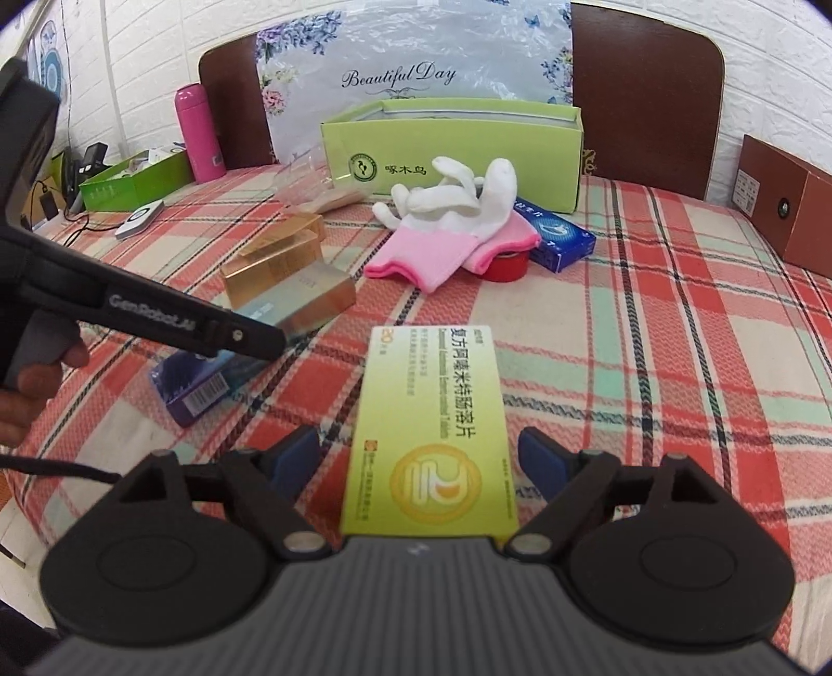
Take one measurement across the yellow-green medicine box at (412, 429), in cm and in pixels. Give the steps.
Real span ~ 6.5 cm
Edge pixels: (354, 428), (507, 433)
Span in pixels = sqrt((507 - 354)**2 + (433 - 428)**2) = 153 px
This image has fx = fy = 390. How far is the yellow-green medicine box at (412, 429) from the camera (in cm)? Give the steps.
Depth = focal length * real span / span in pixels = 390 * 6.5 / 153 = 16.6 cm
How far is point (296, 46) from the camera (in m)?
0.45
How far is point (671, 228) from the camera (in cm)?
33.0
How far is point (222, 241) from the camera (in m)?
0.38
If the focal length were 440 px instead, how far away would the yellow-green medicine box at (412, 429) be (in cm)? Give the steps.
Depth = focal length * real span / span in pixels = 440 * 6.5 / 153 = 18.7 cm
